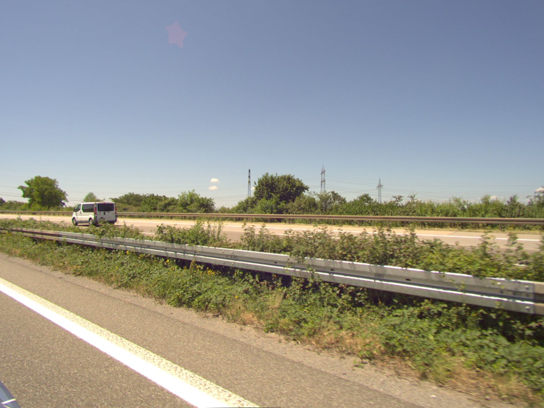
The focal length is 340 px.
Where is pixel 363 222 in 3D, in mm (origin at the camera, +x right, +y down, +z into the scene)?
(6881, 1374, 26238)

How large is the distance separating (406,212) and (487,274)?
22.7 m

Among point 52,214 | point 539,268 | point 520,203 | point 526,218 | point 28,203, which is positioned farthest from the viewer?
point 28,203

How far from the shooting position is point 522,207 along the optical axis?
20884 millimetres

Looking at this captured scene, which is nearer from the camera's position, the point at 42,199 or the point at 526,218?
the point at 526,218

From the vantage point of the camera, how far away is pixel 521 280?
11.2 ft

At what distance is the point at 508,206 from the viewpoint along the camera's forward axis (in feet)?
70.0

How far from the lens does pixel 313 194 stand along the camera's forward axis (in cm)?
3217

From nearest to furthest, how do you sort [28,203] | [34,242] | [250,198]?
[34,242] < [250,198] < [28,203]

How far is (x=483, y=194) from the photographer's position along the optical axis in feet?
74.4

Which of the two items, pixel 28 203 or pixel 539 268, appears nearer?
pixel 539 268

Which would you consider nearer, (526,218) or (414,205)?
(526,218)

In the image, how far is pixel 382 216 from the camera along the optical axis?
2614cm

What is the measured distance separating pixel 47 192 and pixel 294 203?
192 ft

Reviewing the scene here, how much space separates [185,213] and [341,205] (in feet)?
63.2

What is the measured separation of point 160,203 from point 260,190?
1771cm

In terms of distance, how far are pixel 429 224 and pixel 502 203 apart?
4.15 m

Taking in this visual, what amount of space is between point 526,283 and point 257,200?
30158mm

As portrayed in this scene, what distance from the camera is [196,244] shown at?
1398cm

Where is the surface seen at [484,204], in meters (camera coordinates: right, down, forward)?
(13.60, 0.00, 22.70)

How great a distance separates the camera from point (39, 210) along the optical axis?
66.4m

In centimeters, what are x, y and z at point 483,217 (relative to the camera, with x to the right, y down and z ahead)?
(1153, 72, 1938)

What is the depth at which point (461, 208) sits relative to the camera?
22.8 meters
